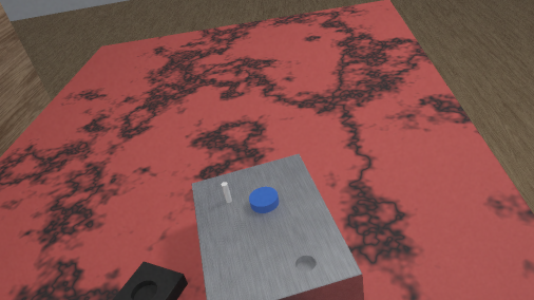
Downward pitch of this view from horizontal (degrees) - 35 degrees
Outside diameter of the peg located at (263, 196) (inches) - 0.8 inches
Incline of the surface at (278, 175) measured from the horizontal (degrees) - 0 degrees
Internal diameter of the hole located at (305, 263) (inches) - 0.5 inches
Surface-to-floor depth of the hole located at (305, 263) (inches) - 0.2 inches
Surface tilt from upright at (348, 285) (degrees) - 0 degrees
